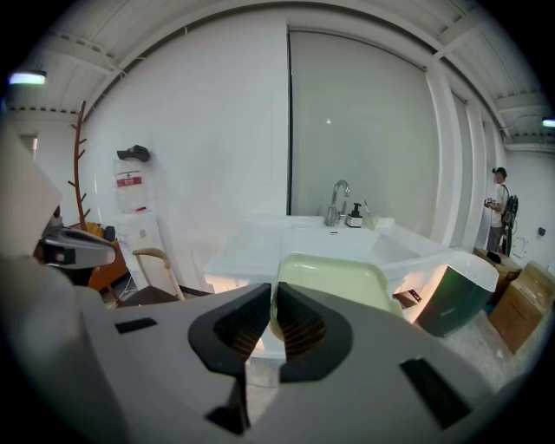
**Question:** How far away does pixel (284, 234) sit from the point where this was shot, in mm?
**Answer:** 654 millimetres

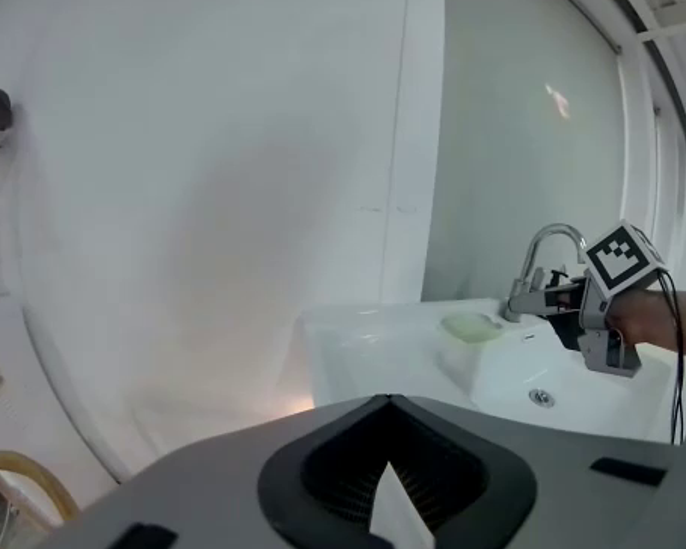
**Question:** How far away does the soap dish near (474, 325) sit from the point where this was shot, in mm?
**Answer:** 440 millimetres

